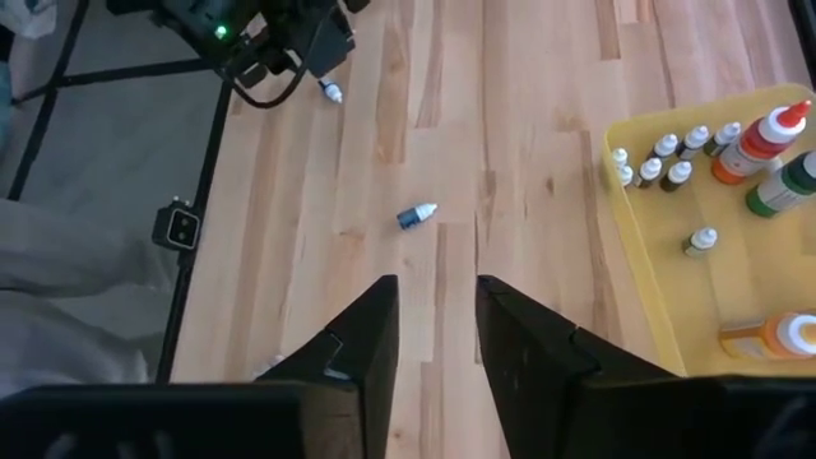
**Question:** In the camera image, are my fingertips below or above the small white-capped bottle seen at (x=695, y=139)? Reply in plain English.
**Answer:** In the camera image, the fingertips are below the small white-capped bottle seen at (x=695, y=139).

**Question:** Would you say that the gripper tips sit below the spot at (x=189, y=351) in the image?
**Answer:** No.

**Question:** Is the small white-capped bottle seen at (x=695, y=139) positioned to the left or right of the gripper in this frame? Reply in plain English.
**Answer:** The answer is right.

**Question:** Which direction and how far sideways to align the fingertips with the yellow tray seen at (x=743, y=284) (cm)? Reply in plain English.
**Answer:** Roughly 31.8 cm right.

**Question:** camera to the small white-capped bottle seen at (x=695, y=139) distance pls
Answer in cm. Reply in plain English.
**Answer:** Maybe 41.7 cm.

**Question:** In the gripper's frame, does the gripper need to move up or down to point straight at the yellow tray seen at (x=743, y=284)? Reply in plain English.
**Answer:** Go down.

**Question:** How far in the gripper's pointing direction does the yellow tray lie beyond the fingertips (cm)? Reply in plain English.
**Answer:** The yellow tray is 25.9 cm ahead.

